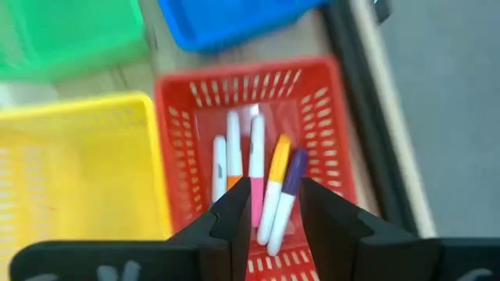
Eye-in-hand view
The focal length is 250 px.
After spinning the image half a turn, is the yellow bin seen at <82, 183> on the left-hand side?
No
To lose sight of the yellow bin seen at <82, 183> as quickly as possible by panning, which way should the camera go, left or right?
Right
